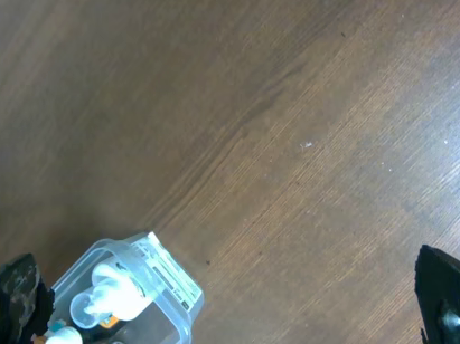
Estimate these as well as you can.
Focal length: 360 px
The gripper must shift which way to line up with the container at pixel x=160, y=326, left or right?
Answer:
left
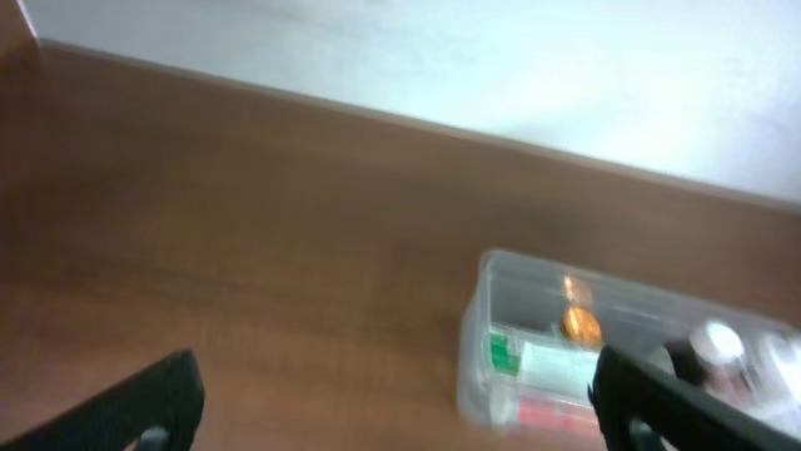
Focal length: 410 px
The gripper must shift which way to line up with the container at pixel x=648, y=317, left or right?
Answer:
right
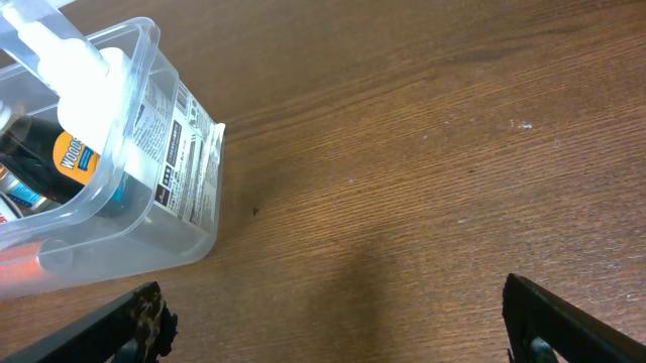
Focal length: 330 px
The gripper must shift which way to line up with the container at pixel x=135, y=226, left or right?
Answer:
left
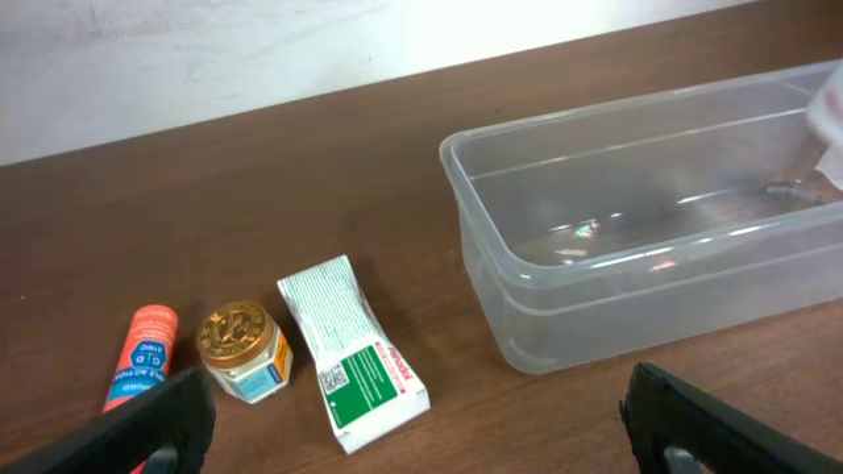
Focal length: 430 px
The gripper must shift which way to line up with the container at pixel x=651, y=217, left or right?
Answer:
right
